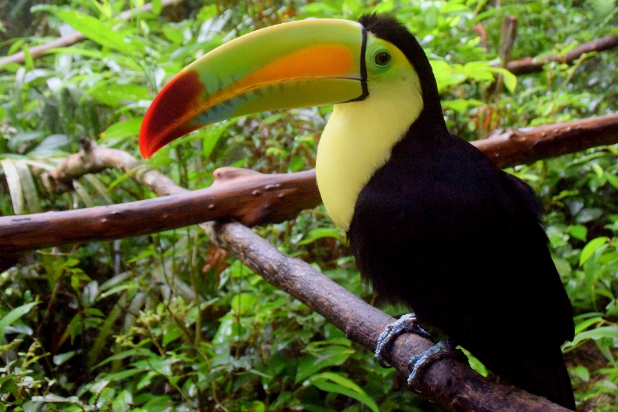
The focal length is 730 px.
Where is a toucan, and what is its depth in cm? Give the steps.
Pixel: (396, 184)
Edge pixels: (242, 36), (573, 400)
Span in pixels = √((573 - 242)² + (400 - 36)²) = 492 px
Physical span ≈ 29.0 cm
Depth = focal length · physical span / span in pixels = 730 · 29.0 / 492 = 43.0 cm
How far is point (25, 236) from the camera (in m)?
0.484
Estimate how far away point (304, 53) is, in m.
0.429
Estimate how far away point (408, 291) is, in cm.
43.2
